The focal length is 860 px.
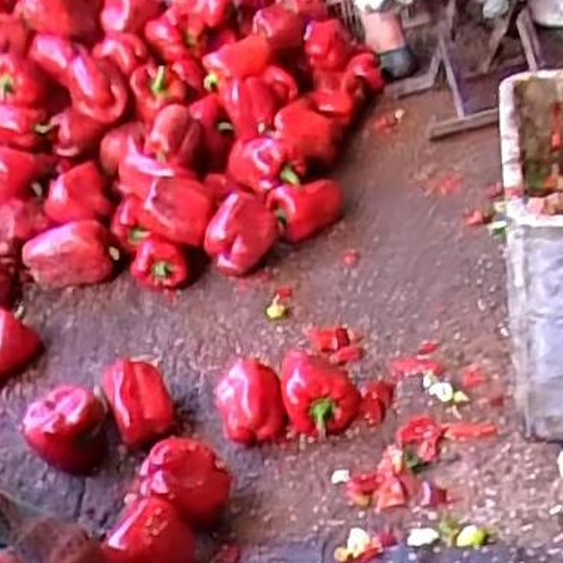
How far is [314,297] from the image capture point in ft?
4.091

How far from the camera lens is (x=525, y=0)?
1.508 meters

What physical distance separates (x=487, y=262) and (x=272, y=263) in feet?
1.092

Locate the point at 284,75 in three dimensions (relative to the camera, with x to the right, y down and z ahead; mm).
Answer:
(6, -392, 1653)

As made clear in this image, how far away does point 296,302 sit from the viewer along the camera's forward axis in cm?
123.9

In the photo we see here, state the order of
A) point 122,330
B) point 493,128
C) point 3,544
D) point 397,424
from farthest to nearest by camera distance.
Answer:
1. point 493,128
2. point 122,330
3. point 397,424
4. point 3,544

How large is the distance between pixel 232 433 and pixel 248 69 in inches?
33.57

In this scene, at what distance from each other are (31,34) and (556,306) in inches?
46.75

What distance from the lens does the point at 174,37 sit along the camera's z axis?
1684 millimetres

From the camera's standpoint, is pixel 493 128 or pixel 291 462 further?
pixel 493 128

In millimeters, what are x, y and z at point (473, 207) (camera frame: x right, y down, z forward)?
(301, -117, 1346)

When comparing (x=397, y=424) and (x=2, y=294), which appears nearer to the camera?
(x=397, y=424)

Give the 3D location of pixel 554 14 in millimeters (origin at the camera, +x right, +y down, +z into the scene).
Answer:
(491, -480, 1539)

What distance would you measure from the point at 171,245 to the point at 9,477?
419mm

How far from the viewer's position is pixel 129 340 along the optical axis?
123.2cm

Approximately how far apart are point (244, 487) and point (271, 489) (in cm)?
2.9

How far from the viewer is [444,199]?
1361mm

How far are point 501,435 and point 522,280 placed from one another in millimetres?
201

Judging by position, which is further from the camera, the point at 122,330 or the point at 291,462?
the point at 122,330

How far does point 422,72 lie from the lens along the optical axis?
1.814 m

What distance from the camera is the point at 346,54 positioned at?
5.982 feet

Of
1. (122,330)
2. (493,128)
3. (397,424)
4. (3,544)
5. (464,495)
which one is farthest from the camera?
(493,128)

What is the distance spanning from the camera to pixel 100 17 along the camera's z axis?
1.671 meters
